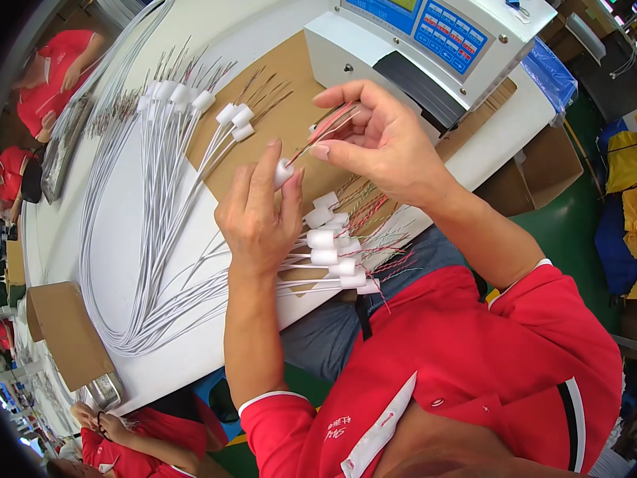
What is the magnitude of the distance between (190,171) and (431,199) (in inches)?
15.18

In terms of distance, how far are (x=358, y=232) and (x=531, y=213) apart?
0.990 metres

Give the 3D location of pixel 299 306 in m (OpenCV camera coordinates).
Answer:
(-0.028, 0.099, 0.351)

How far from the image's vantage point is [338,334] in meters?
0.498

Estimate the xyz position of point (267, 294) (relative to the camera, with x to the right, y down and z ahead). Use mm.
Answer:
(-61, 66, 283)

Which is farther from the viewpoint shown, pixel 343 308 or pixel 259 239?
pixel 343 308

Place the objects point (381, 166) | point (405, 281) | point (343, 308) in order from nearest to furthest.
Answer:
point (381, 166) → point (405, 281) → point (343, 308)

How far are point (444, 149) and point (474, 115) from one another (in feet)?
0.334

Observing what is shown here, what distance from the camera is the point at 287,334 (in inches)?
19.00

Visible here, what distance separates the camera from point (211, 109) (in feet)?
1.233

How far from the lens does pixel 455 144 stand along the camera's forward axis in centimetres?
32.5

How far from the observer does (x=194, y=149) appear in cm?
37.9

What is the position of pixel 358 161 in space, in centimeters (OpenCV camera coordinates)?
(3.1, -6.1, 18.2)

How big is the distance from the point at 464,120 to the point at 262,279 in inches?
15.48

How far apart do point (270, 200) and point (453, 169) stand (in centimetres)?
29.1

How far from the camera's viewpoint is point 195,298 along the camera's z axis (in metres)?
0.368

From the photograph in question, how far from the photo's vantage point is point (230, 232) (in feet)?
0.733

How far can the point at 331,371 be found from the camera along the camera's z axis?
0.486m

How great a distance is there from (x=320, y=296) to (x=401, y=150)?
0.241 metres

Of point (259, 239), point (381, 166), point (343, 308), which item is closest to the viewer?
point (381, 166)

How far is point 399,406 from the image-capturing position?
0.201 metres
